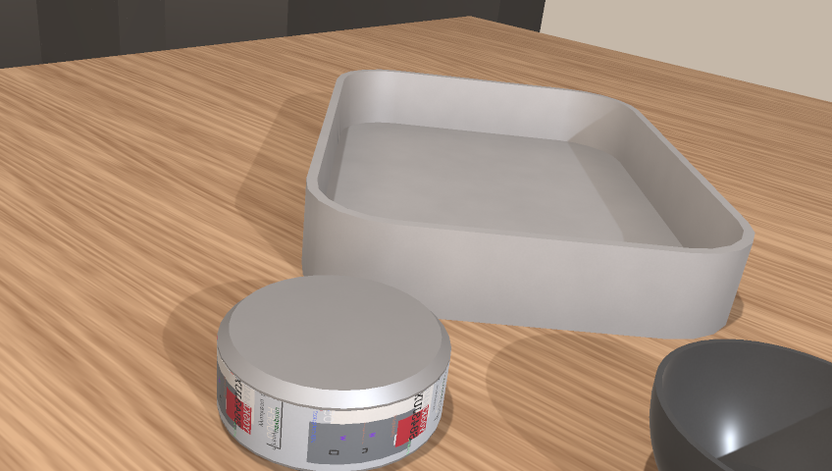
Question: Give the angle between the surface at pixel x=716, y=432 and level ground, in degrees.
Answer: 56

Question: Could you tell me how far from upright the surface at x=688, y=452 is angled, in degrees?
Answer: 2

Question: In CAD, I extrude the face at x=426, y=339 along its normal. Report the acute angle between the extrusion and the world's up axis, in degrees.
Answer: 0

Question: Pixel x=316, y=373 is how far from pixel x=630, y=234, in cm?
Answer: 27.0

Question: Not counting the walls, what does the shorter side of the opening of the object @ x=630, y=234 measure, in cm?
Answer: 21.3

